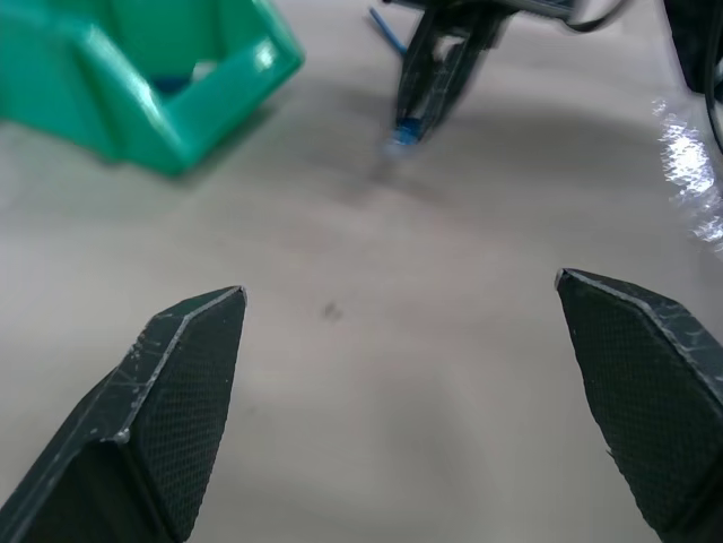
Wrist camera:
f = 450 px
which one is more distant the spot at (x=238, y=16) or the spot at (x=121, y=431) The spot at (x=238, y=16).
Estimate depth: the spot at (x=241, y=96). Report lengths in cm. Around 24.5 cm.
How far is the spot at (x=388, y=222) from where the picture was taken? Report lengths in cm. Around 21.5 cm.
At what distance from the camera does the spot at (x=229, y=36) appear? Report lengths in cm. Around 26.3 cm.
